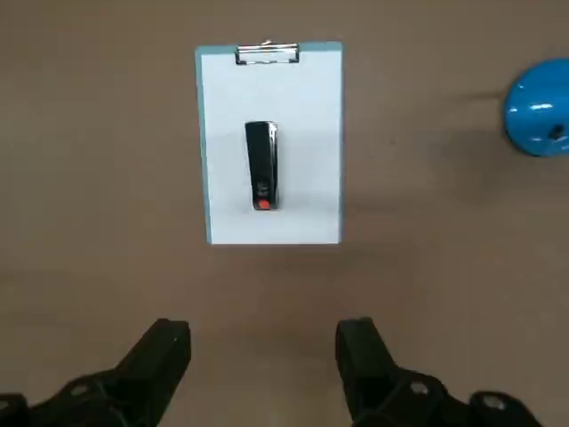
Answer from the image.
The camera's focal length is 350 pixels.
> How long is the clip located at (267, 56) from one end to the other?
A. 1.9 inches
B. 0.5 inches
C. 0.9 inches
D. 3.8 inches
D
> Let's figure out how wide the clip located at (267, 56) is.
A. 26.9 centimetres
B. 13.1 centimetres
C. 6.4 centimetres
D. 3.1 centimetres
D
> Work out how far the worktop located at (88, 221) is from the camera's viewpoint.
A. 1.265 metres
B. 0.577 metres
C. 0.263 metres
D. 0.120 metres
B
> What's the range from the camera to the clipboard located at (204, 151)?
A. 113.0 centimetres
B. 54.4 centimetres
B
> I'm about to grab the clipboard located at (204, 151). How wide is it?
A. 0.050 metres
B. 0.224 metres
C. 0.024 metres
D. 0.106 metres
B
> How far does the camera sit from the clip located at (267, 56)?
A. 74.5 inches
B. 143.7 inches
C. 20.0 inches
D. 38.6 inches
C
